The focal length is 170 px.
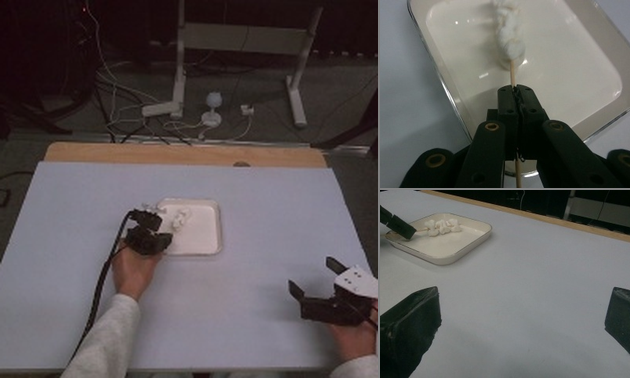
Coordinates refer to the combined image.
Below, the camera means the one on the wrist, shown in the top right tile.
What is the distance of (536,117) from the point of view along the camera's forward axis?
0.254 ft

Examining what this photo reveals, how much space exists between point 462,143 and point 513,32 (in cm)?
7.5

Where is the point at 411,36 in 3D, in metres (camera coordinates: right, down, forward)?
(-0.068, -0.042, 0.121)

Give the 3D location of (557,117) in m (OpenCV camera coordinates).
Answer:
(0.038, 0.017, 0.125)

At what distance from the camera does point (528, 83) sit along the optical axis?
0.129 m

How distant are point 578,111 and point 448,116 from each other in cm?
9.5

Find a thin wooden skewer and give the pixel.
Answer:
(512,73)

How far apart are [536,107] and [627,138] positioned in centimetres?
10.1

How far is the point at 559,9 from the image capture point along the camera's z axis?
166mm

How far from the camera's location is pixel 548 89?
13.1 centimetres

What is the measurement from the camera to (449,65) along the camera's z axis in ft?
0.389

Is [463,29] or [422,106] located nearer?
[422,106]

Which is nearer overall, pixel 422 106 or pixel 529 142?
pixel 529 142

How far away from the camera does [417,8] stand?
4.59 inches

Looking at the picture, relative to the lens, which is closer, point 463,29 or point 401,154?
point 401,154

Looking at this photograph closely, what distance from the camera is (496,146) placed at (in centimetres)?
6.2

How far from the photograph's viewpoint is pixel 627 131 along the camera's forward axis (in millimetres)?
138

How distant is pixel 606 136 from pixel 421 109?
0.134 meters
